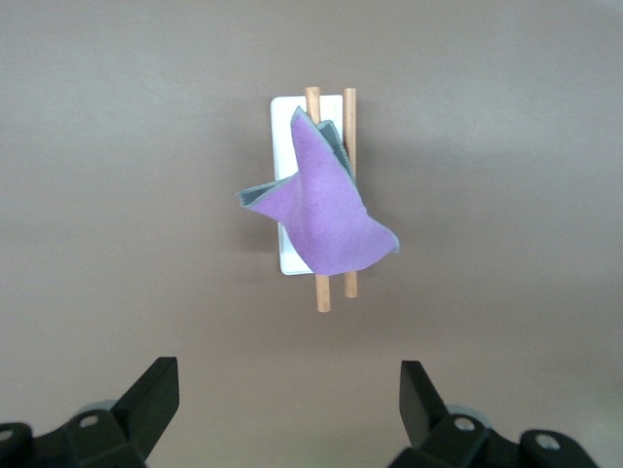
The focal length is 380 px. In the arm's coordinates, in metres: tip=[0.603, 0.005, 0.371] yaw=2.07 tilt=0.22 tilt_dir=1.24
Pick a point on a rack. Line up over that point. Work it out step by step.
Rack: at (283, 261)
Spot straight below the gripper: (267, 218)
Error right in the picture ≈ 0.020 m
Error up in the picture ≈ -0.063 m
Picture right, in the arm's axes = (cos(yaw), sin(yaw)) = (cos(2.07), sin(2.07)) = (-0.479, 0.878)
Picture up, in the arm's axes = (-sin(yaw), cos(yaw)) = (-0.878, -0.479)
Move = error right · picture right + error up · picture up = 0.020 · (-0.479, 0.878) + (-0.063) · (-0.878, -0.479) = (0.046, 0.048) m
New position = tip + move = (0.603, 0.005) + (0.046, 0.048) = (0.649, 0.053) m
Distance to move = √(0.046² + 0.048²) = 0.066 m
Lined up before the move (within 0.02 m)? 0.066 ≥ 0.02, so no
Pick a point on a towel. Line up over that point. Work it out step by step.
Towel: at (326, 209)
Spot straight below the gripper: (267, 218)
Error right in the picture ≈ 0.059 m
Error up in the picture ≈ 0.033 m
Picture right, in the arm's axes = (cos(yaw), sin(yaw)) = (cos(2.07), sin(2.07)) = (-0.479, 0.878)
Picture up, in the arm's axes = (-sin(yaw), cos(yaw)) = (-0.878, -0.479)
Move = error right · picture right + error up · picture up = 0.059 · (-0.479, 0.878) + 0.033 · (-0.878, -0.479) = (-0.057, 0.036) m
New position = tip + move = (0.603, 0.005) + (-0.057, 0.036) = (0.546, 0.041) m
Distance to move = √((-0.057)² + 0.036²) = 0.067 m
Lined up before the move (within 0.02 m)? 0.067 ≥ 0.02, so no
